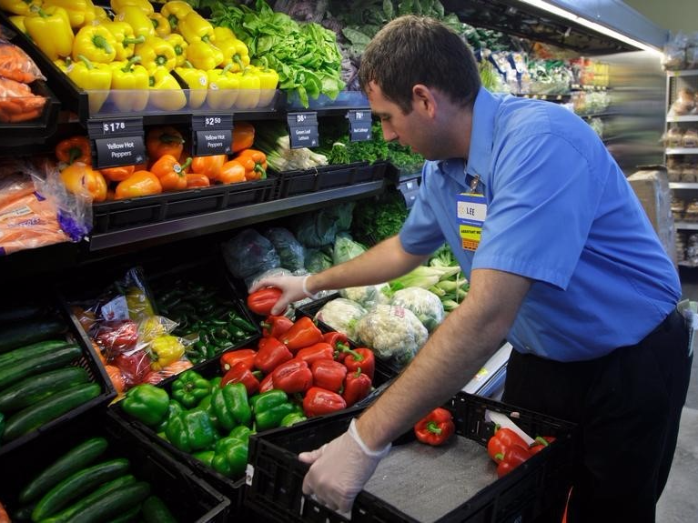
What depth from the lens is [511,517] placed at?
58.0 inches

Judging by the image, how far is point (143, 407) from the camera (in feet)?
6.73

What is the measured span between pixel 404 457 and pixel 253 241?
1.56 meters

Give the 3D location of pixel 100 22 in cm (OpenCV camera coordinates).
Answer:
(-87, -84, 216)

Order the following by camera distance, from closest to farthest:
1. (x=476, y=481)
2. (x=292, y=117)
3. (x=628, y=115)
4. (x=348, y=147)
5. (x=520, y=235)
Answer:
(x=520, y=235) < (x=476, y=481) < (x=292, y=117) < (x=348, y=147) < (x=628, y=115)

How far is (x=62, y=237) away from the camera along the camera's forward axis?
179 centimetres

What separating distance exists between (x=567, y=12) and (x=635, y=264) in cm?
273

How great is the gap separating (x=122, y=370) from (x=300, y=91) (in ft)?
4.39

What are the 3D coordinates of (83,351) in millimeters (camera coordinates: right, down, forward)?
(-923, 313, 2141)

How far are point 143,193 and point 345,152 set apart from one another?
1253 mm

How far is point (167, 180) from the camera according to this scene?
2.25 meters

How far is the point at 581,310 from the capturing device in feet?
5.39

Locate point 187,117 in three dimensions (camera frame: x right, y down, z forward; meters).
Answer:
(-0.58, -0.51, 2.19)

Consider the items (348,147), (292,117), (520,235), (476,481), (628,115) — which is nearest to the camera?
(520,235)

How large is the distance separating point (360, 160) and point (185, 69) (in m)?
1.14

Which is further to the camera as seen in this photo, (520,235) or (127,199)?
(127,199)

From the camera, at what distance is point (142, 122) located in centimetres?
201

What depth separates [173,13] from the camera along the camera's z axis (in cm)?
254

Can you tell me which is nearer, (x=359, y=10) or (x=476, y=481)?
(x=476, y=481)

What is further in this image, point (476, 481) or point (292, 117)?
point (292, 117)

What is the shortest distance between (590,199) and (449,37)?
1.77 ft

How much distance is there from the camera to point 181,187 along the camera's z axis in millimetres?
2297

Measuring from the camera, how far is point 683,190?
780 cm
